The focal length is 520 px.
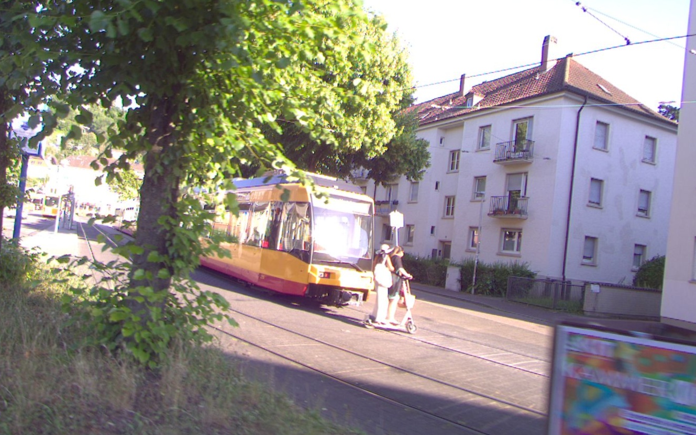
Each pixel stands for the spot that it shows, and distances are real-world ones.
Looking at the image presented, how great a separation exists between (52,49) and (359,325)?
847 cm

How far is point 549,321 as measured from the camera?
1841cm

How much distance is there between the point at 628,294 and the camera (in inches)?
879

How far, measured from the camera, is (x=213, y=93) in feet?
15.7

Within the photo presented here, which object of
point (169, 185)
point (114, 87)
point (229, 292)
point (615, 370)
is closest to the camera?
point (114, 87)

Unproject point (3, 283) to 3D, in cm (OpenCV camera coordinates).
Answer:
(-539, 100, 771)

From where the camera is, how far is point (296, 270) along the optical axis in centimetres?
1263

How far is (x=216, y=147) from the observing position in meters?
4.58

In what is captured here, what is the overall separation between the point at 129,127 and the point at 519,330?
11.4m

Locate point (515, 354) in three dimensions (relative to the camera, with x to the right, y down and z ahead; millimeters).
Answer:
(3243, 2572, 10306)

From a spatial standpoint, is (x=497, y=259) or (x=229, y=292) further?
(x=497, y=259)

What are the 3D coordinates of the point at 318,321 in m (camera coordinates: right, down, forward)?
(-0.65, 2.12, 10.88)

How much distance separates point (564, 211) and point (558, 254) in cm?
210

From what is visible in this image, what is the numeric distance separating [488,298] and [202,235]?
2069 centimetres

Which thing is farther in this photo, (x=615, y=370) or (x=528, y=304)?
(x=528, y=304)

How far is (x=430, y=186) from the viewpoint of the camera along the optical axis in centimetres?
3509

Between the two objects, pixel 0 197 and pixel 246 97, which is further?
pixel 0 197

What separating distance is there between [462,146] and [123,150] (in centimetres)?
2949

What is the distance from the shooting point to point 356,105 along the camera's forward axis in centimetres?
537

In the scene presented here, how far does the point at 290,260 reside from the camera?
12.8 meters

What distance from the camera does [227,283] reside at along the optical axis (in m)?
16.0

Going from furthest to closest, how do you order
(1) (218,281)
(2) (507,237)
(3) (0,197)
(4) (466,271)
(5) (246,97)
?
(2) (507,237)
(4) (466,271)
(1) (218,281)
(3) (0,197)
(5) (246,97)

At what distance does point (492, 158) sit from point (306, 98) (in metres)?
26.5
